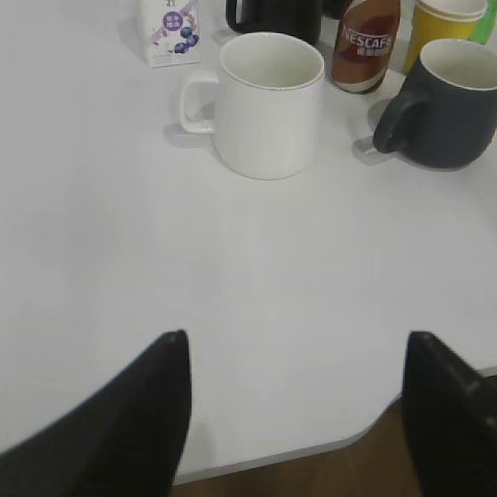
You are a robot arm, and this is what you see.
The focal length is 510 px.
### In the image from the wrist camera, what shift lines the gripper up on the bottle at (x=369, y=26)?
1) left 2.8 inches, down 3.1 inches 2) left 2.8 inches, up 3.1 inches 3) right 2.8 inches, up 3.1 inches 4) right 2.8 inches, down 3.1 inches
3

### In the image from the wrist camera, what shift lines the gripper up on the white cup at (x=265, y=124)? Measure in inches.
Left 0.7 inches, up 0.4 inches

### How far is it, along the gripper's heading, from the fingertips to the white cup at (x=265, y=124)?
1) 20.0 inches 2) 11.1 inches 3) 65.0 inches 4) 36.1 inches
2

